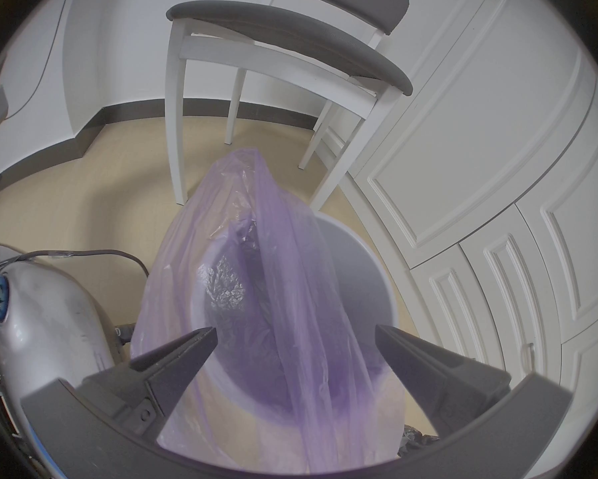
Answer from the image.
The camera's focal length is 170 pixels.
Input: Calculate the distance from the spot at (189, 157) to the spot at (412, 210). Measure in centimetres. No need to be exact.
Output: Around 77 cm, point to point.
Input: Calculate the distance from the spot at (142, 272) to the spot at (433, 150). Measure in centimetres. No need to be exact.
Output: Around 80 cm, point to point.
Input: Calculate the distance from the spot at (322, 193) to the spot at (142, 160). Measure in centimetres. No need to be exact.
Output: Around 61 cm, point to point.
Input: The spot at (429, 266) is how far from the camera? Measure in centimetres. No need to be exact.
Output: 45 cm, roughly.
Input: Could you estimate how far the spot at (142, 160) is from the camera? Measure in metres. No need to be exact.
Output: The spot at (142, 160) sits about 0.43 m away.
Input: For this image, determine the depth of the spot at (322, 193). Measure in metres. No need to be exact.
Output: Somewhere near 0.36 m.
